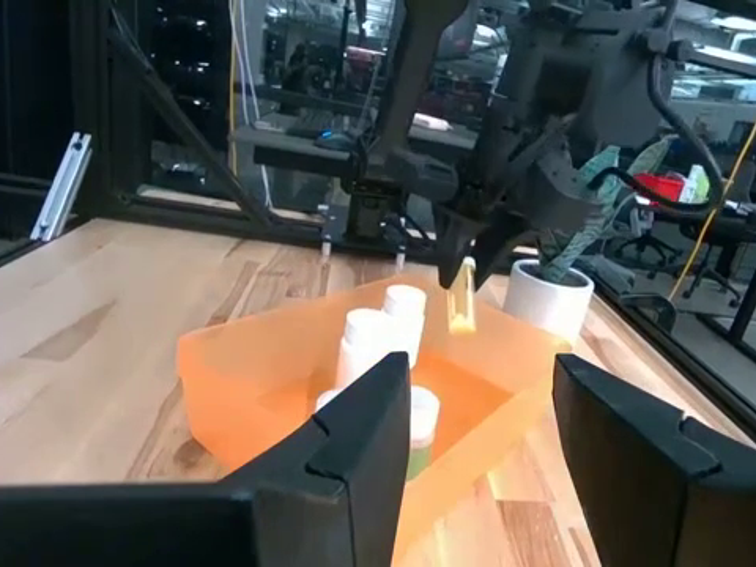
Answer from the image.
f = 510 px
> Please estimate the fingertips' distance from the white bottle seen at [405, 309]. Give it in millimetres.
Roughly 285mm
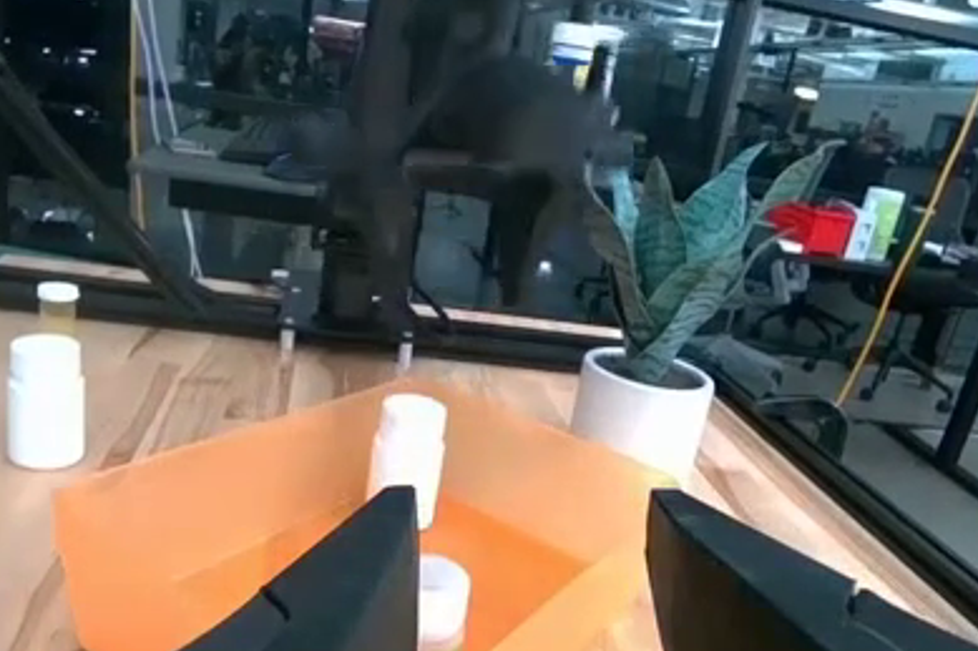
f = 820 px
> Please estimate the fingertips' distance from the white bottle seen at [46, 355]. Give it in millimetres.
Roughly 415mm
